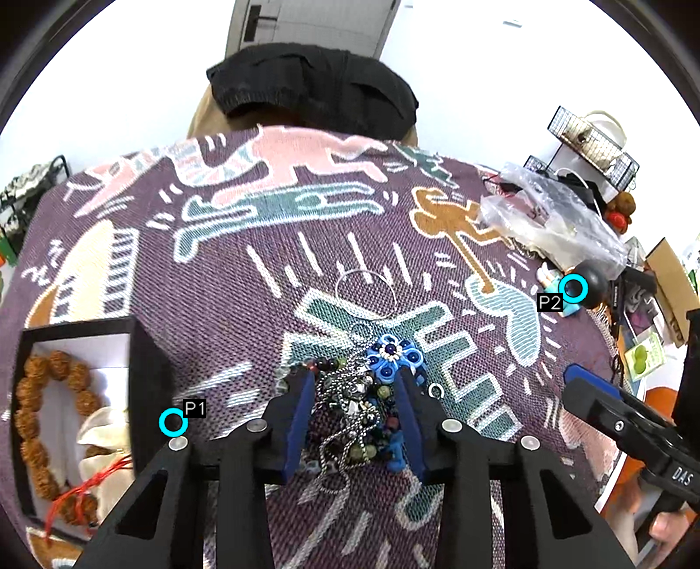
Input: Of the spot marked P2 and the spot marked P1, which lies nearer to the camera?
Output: spot marked P1
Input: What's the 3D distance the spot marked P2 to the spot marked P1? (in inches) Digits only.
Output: 16.4
